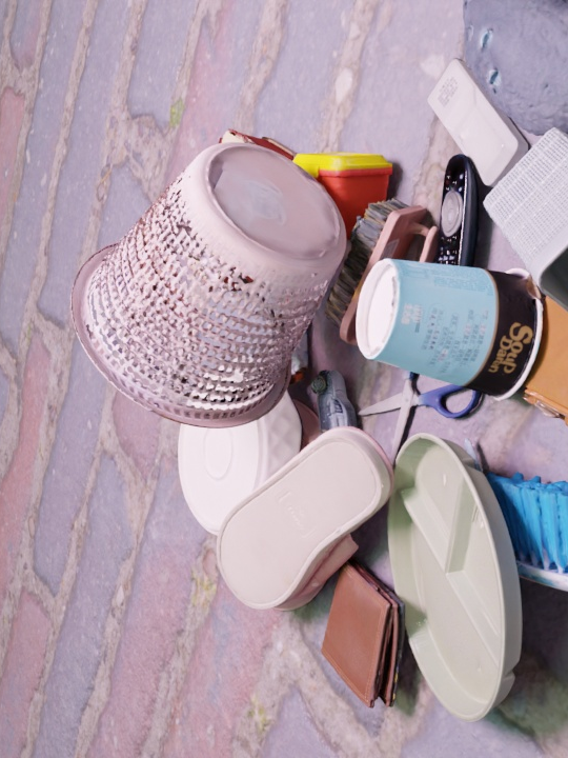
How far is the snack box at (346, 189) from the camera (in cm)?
93.5
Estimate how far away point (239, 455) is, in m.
1.016
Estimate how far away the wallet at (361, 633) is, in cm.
89.8
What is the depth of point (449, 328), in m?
0.706
